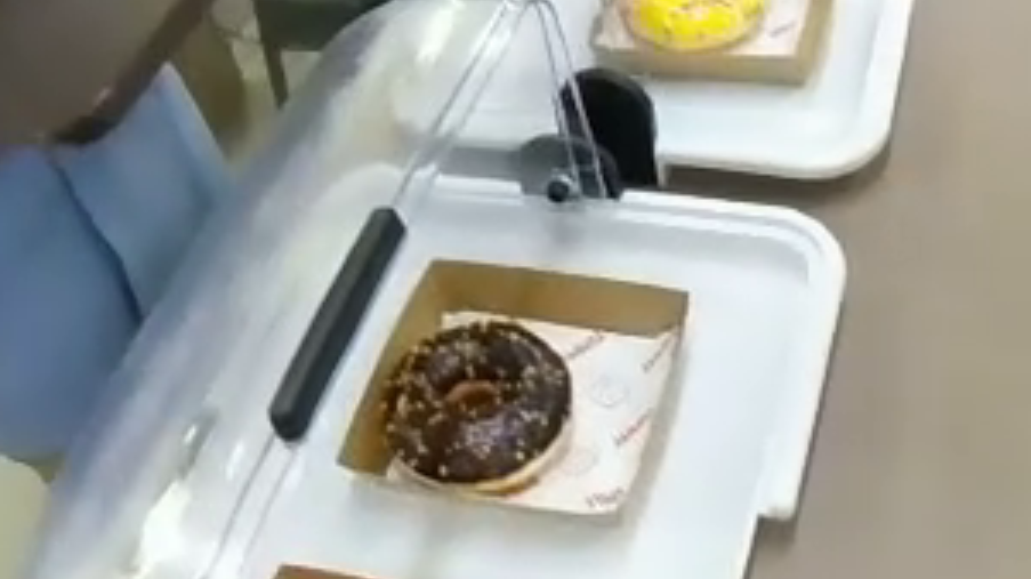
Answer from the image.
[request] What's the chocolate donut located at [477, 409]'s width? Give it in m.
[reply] 0.091 m
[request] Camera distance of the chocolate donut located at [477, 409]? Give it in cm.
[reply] 58.2 cm
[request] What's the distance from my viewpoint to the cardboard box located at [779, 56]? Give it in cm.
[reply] 76.3 cm
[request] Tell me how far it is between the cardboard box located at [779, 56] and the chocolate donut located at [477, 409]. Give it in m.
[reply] 0.311 m
